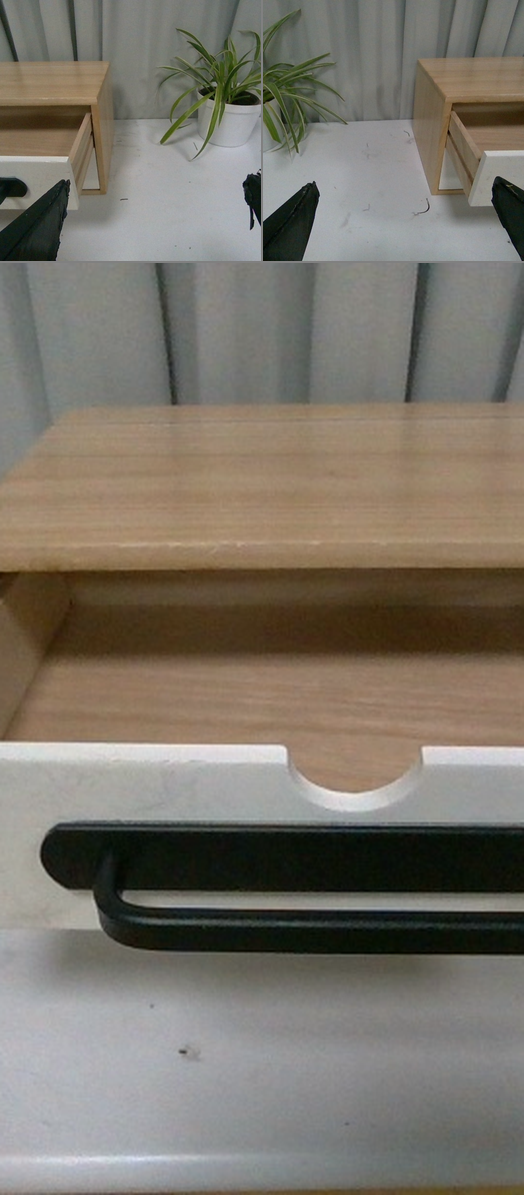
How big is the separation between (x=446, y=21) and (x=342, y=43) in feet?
0.892

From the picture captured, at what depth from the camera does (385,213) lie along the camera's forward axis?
392 mm

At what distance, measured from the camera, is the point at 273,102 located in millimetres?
488

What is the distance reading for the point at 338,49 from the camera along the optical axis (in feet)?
1.858

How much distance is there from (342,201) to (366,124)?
0.301 m

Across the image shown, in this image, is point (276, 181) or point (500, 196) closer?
point (500, 196)

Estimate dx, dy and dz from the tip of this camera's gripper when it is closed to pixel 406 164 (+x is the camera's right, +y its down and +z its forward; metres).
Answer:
(0.029, 0.056, 0.413)

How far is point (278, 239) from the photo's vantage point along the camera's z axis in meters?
0.065

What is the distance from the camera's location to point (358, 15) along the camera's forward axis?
0.526 m

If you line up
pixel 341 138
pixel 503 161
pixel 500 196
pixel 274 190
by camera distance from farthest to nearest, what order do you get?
pixel 341 138 > pixel 274 190 > pixel 503 161 > pixel 500 196

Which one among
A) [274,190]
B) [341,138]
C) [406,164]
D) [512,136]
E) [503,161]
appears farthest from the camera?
[341,138]

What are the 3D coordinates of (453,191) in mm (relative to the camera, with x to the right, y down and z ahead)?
(118, 119, 428)

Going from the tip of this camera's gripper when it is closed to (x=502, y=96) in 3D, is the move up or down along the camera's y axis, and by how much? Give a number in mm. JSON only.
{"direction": "up", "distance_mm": 72}

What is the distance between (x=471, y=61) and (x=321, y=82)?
391 mm

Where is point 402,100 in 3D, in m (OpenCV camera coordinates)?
(0.028, -0.089, 0.659)

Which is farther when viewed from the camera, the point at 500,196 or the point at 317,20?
the point at 317,20

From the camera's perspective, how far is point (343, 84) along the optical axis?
2.026ft

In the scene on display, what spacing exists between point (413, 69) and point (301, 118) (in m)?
0.332

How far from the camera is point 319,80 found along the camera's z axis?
596 mm

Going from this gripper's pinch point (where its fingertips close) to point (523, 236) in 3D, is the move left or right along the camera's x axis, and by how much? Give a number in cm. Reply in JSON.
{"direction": "right", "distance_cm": 4.7}

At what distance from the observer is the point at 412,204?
41.1 cm

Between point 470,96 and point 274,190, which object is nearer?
point 470,96

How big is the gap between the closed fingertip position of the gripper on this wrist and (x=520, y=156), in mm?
180

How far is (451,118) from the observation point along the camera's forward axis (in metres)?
0.337

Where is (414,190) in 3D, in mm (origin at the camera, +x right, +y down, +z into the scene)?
(42, 123, 441)

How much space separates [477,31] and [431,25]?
128 mm

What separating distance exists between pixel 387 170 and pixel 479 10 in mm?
453
